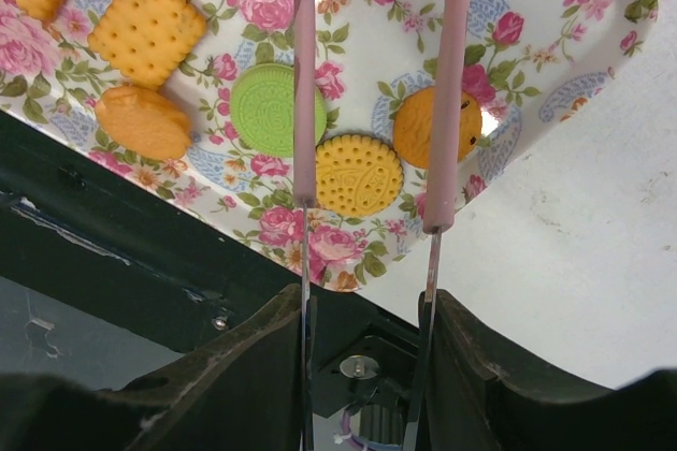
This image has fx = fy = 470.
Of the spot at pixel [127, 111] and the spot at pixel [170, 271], the spot at pixel [127, 111] is higher.
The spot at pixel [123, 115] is 22 millimeters above the work surface.
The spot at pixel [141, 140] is 17 millimeters above the work surface.
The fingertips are 107 millimeters off the work surface.
